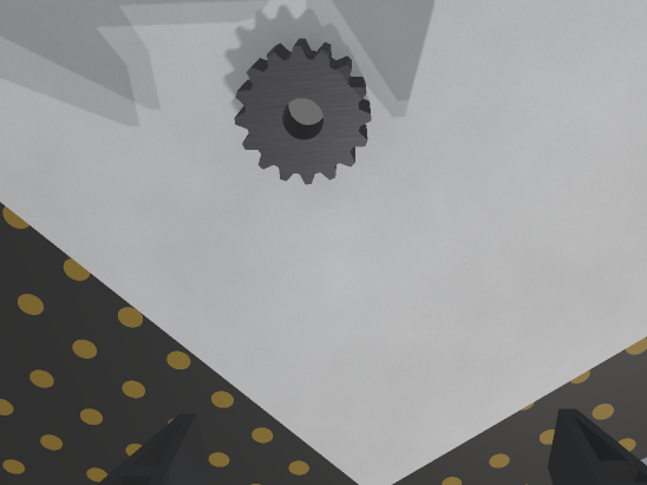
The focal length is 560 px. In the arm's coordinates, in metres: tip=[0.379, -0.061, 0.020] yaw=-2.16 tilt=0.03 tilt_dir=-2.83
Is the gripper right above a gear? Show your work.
Gear: at (292, 135)
Where the gripper would land: (367, 229)
Offset right in the picture: about -0.022 m
Offset up in the picture: about 0.038 m
Picture right, in the arm's axes = (cos(yaw), sin(yaw)) = (cos(-2.16), sin(-2.16)) = (-0.556, -0.831)
Picture up, in the arm's axes = (-sin(yaw), cos(yaw)) = (0.831, -0.556)
Move = offset right * picture right + offset up * picture up = -0.022 * (-0.556, -0.831) + 0.038 * (0.831, -0.556) = (0.044, -0.003) m
Goal = tip + move = (0.379, -0.061) + (0.044, -0.003) = (0.423, -0.064) m
Distance to move = sqrt(0.044^2 + (-0.003)^2) = 0.044 m
Lined up (within 0.02 m)? 0.044 >= 0.02, so no
